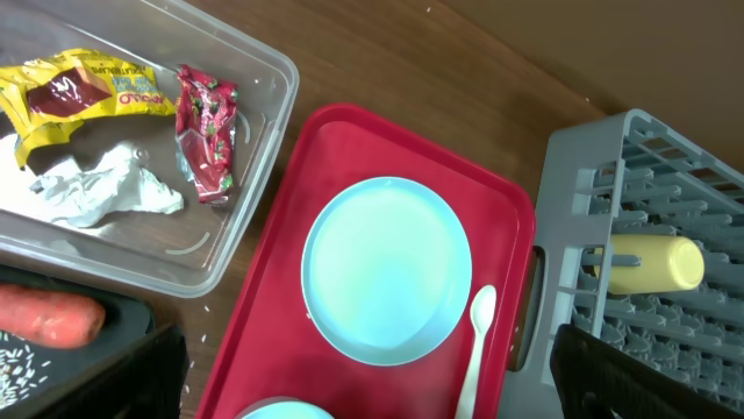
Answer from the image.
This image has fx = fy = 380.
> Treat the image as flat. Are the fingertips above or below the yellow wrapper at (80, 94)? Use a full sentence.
The fingertips appear below the yellow wrapper at (80, 94) in the image.
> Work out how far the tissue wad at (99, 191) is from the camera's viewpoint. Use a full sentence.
In this image, the depth of the tissue wad at (99, 191) is roughly 28.5 centimetres.
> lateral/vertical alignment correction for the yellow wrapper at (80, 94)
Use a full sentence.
Before approaching the yellow wrapper at (80, 94), the arm must first move 21.1 centimetres left and 2.9 centimetres up.
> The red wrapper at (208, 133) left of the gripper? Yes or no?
yes
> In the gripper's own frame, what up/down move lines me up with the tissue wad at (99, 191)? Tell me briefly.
Shift 4.0 centimetres down.
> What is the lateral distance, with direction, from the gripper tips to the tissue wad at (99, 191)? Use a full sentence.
With respect to the gripper tips, the lateral displacement of the tissue wad at (99, 191) is 20.9 centimetres left.
